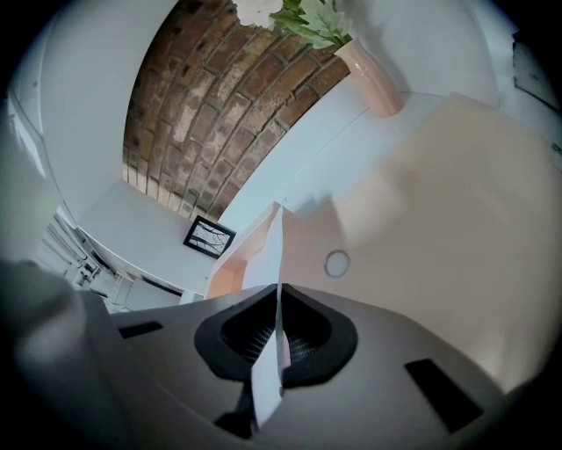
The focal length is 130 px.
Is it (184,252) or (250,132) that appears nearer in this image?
(250,132)

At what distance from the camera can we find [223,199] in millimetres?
483

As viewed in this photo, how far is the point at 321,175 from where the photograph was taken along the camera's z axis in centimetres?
22.7

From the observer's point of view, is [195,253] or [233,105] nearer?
[233,105]

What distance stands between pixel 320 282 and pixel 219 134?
429mm

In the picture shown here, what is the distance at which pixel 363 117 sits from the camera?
0.201 m

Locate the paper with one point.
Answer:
(272,256)

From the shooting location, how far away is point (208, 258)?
437 mm

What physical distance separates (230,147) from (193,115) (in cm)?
14.6

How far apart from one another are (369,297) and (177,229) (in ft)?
1.806

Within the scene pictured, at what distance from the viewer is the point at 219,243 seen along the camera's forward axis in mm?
456

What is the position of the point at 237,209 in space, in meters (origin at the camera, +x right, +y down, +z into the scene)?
(-0.142, -0.038, 0.416)

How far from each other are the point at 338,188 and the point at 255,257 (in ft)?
0.602

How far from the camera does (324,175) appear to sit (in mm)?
220

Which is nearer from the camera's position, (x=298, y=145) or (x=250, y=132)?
(x=298, y=145)

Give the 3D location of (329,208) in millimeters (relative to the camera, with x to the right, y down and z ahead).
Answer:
(66, -17, 173)

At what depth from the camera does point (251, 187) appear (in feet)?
1.186

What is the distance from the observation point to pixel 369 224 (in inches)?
4.61
